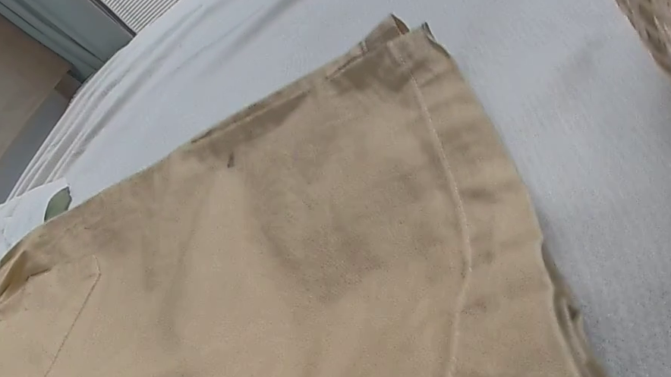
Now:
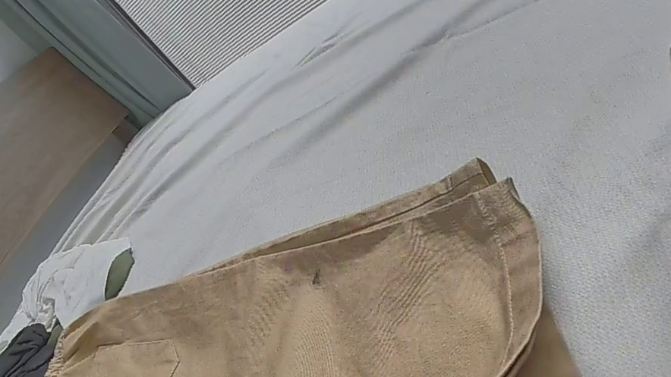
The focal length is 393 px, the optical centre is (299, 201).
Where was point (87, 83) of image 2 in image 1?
[26, 39]
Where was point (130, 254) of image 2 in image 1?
[67, 192]
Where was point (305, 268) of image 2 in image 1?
[220, 152]
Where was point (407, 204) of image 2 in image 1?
[322, 72]
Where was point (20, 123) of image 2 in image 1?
out of view
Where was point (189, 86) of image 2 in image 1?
[131, 33]
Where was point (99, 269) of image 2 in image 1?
[37, 211]
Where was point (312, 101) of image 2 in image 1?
[242, 15]
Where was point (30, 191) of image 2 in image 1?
out of view
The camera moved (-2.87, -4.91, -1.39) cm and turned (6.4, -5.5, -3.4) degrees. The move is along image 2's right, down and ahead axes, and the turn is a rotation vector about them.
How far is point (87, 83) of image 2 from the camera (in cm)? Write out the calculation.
Same point in image 1: (26, 39)
Lens distortion: too large to triangulate
Estimated depth ~ 131.2 cm
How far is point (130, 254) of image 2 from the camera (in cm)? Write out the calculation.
Same point in image 1: (67, 192)
Lens distortion: too large to triangulate
Estimated depth ~ 54.5 cm
